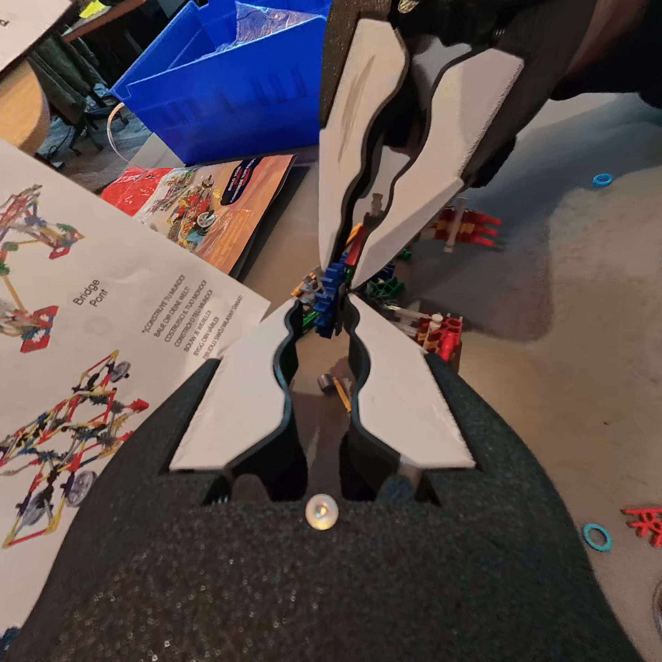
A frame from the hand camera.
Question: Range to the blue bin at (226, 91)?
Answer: It's roughly 11.3 inches from the lens.

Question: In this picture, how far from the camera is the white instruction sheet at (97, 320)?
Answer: 3.6 inches.

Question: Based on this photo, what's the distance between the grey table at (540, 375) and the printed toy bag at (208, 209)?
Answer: Around 13.5 inches, point to point.

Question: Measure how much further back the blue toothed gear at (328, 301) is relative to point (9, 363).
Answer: I'd say 2.1 inches.

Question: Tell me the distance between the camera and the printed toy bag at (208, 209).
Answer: Approximately 12.6 inches.

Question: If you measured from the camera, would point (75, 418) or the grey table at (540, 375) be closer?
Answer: Pretty sure it's point (75, 418).

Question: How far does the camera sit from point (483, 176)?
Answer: It's roughly 5.3 inches from the lens.

